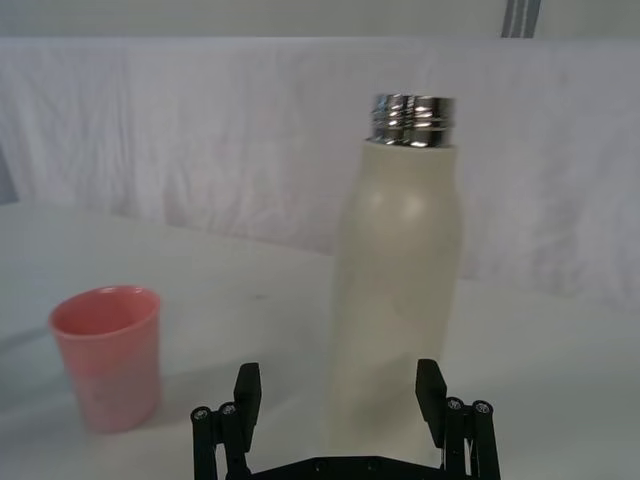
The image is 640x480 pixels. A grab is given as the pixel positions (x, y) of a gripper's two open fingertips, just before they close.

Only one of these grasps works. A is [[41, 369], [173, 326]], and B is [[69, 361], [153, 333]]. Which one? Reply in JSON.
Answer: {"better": "A", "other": "too_narrow"}

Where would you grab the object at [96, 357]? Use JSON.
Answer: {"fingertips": [[36, 365], [179, 329]]}

